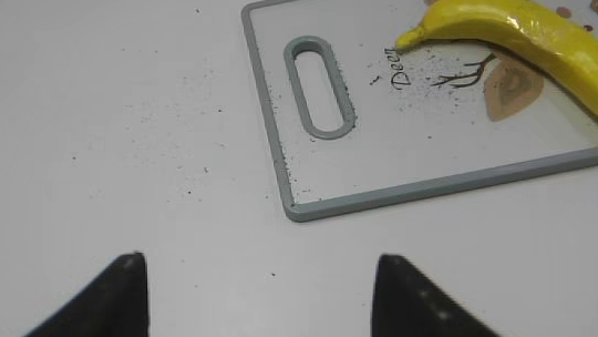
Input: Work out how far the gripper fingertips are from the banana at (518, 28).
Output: 36.2 cm.
